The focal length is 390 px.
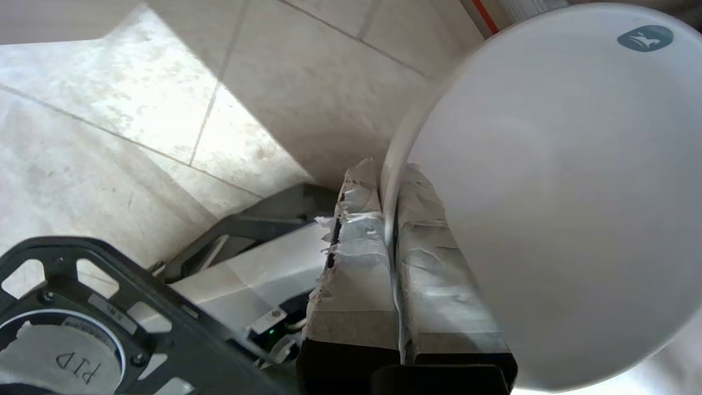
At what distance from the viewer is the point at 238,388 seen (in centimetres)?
32.5

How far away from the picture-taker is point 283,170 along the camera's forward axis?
0.727 m

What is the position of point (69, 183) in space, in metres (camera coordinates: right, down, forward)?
(-0.538, -0.027, 0.733)

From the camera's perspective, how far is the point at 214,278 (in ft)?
1.768

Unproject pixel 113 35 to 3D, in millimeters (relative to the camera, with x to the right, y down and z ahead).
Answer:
(-392, -267, 633)

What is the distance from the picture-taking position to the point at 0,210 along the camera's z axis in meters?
0.750

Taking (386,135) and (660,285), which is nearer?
(660,285)

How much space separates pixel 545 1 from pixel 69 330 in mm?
510

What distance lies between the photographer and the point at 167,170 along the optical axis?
72.6 centimetres

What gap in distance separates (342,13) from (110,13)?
359 millimetres

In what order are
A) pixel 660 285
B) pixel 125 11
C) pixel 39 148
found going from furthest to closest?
pixel 39 148, pixel 125 11, pixel 660 285

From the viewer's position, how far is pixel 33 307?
0.264 meters

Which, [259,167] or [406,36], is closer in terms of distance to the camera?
[406,36]

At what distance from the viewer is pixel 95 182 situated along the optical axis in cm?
73.3

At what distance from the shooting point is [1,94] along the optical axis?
668mm

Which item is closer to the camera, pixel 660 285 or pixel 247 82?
pixel 660 285

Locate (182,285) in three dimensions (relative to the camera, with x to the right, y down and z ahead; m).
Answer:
(-0.241, 0.126, 0.547)

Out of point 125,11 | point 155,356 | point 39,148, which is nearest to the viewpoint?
point 155,356

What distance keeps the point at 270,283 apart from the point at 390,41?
0.430m

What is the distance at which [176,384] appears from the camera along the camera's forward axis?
0.320 metres

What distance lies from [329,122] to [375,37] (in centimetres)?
16.3

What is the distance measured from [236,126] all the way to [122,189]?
26.1 centimetres

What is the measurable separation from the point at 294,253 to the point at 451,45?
1.394 ft
